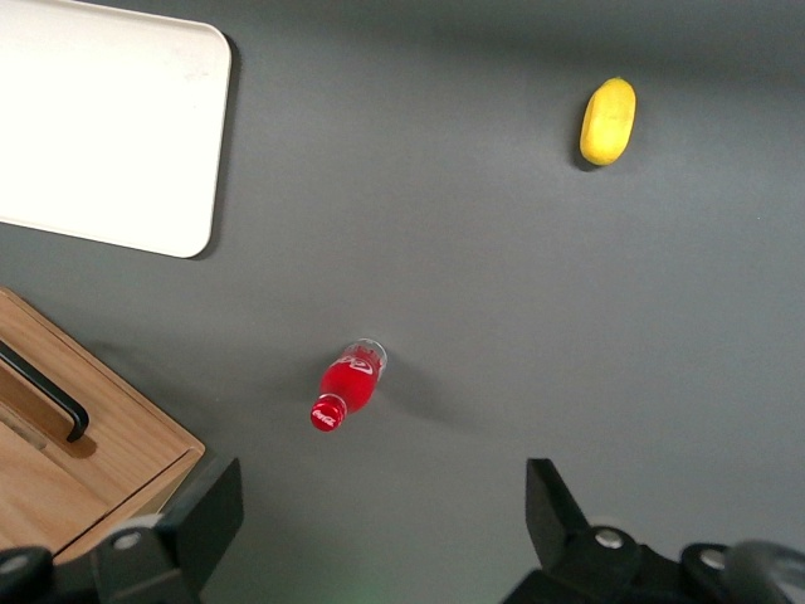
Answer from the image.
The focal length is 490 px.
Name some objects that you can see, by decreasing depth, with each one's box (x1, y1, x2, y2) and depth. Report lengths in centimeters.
white tray: [0, 0, 231, 257], 57.8 cm
yellow oblong object: [580, 78, 636, 166], 50.0 cm
red soda bottle: [311, 338, 387, 432], 46.5 cm
wooden drawer box: [0, 288, 204, 561], 44.2 cm

